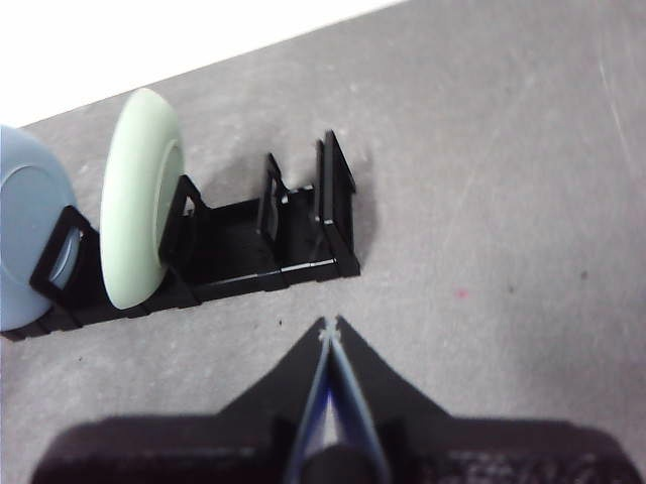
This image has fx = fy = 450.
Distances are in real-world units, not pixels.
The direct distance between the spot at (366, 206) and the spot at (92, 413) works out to 12.6 in.
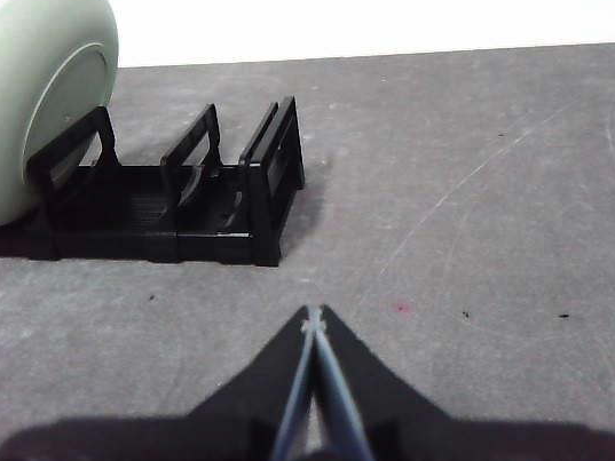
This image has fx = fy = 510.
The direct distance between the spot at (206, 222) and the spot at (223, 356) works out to 5.1 in.
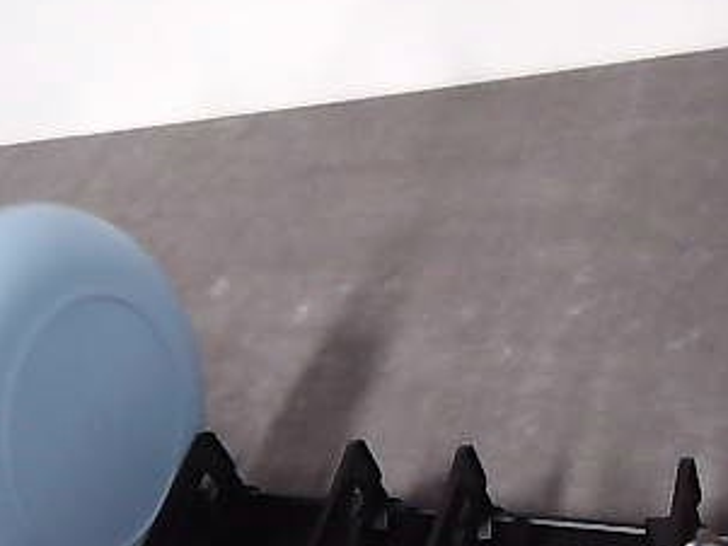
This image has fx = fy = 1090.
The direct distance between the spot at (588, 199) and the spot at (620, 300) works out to 3.7 in.
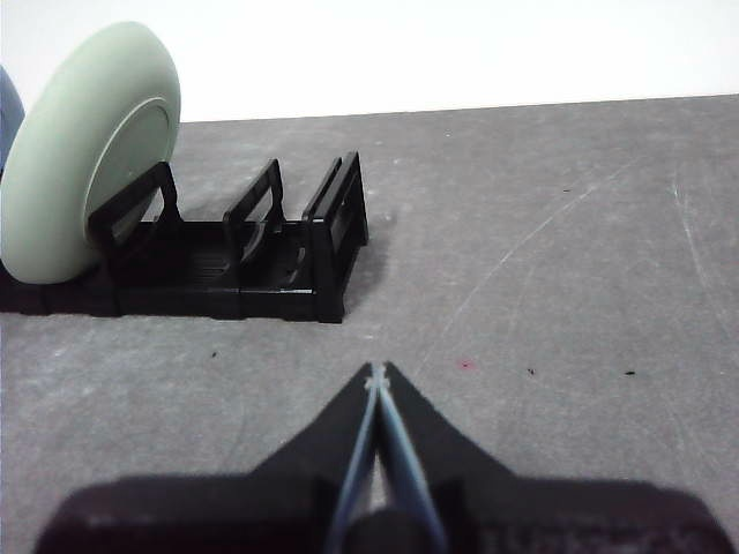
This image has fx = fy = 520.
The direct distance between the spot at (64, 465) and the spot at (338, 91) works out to 24.5 in.
